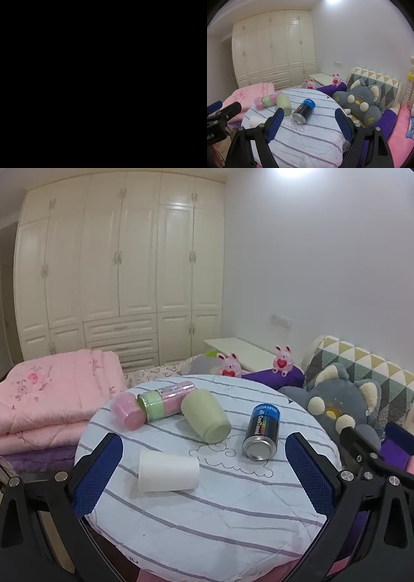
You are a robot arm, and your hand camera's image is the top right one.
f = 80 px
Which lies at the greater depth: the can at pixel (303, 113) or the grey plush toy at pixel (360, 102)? Farther: the grey plush toy
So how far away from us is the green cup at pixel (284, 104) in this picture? Approximately 35.7 centimetres.
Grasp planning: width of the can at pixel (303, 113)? Looks like 5.7 centimetres.
